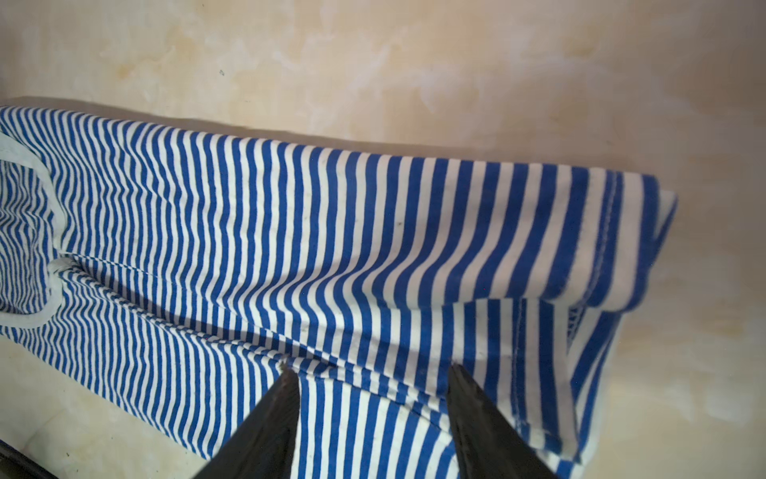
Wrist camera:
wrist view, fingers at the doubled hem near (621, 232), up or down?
Looks like up.
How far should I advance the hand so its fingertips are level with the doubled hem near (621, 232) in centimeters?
Roughly 1.4 cm ahead of the tips.
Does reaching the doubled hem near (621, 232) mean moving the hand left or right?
Right for the doubled hem near (621, 232).
